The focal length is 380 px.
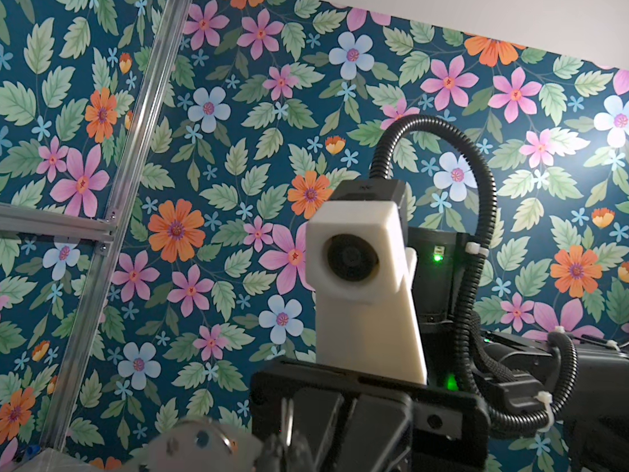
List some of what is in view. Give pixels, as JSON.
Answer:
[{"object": "keyring", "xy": [227, 442]}]

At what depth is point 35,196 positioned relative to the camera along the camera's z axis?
53.5 cm

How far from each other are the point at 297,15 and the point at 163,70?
0.291 metres

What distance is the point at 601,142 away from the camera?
2.424 feet

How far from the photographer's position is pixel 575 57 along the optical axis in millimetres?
751

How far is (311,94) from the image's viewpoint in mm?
755

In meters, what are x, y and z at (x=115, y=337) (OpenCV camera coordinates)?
(-0.405, 0.191, 0.732)

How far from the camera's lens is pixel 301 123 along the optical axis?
0.751 metres

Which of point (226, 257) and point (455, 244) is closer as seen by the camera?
point (455, 244)

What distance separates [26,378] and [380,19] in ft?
2.951

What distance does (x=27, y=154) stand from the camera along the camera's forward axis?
0.501 meters

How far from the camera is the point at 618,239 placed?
2.390 ft

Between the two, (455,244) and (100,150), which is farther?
(100,150)

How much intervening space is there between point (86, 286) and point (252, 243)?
337mm

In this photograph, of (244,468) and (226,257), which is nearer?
(244,468)

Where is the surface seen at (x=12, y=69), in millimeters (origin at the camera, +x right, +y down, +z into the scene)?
(-377, -194, 446)

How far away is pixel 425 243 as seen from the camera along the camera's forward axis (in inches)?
8.98

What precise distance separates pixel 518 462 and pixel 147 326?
2.434 ft
